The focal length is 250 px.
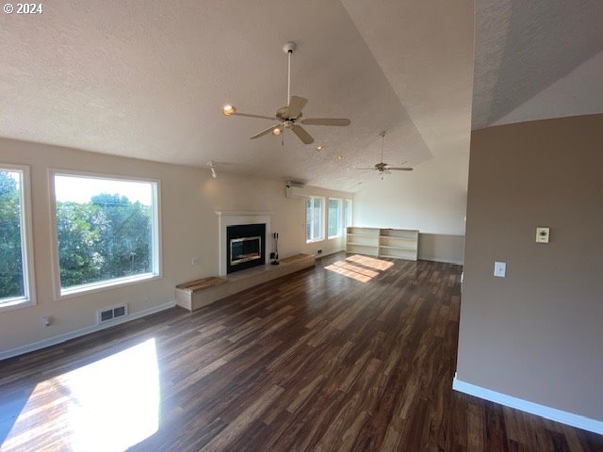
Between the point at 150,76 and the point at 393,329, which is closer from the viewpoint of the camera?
the point at 150,76

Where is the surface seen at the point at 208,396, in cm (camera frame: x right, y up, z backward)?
(-82, -151, -225)

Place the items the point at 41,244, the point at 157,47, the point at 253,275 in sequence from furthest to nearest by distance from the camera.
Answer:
the point at 253,275 > the point at 41,244 > the point at 157,47

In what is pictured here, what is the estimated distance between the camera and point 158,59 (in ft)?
7.06

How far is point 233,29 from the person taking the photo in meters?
2.07

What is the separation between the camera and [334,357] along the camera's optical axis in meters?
2.88

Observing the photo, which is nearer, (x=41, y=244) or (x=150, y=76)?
(x=150, y=76)

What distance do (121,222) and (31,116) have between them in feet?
5.45

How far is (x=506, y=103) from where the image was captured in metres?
1.94

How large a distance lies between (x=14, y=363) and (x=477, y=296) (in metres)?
4.74

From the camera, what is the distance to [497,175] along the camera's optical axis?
221cm

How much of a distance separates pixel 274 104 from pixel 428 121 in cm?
318

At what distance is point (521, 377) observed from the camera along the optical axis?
2184mm

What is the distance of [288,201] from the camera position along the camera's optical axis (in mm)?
6953

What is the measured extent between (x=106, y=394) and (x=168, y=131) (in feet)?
9.32

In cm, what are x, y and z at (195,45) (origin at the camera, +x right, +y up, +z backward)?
(-88, 150, -212)

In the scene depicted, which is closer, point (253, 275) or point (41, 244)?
point (41, 244)

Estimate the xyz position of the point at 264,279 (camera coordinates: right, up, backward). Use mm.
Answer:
(-831, -1189, -5695)

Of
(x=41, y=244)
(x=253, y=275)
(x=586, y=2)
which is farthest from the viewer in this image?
(x=253, y=275)

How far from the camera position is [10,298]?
2.85 m

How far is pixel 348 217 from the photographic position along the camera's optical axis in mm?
9711

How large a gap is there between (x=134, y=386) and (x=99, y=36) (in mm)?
2917

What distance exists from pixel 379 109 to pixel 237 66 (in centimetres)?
236
